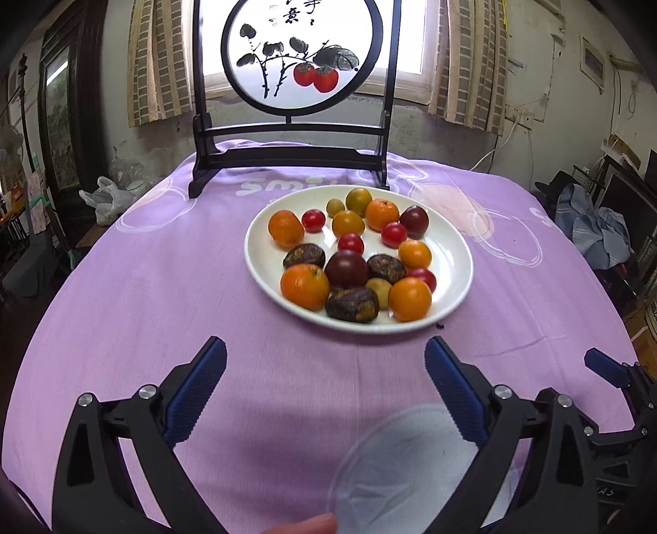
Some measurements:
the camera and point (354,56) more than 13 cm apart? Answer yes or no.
yes
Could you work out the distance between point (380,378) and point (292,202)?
approx. 24.7 cm
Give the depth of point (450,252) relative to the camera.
approx. 28.1 cm
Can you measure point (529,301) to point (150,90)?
approx. 122.5 cm
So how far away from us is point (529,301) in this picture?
approx. 24.5 cm
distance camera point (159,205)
approx. 36.2 cm
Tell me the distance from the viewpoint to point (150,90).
approx. 59.8 cm
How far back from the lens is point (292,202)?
approx. 33.3 cm
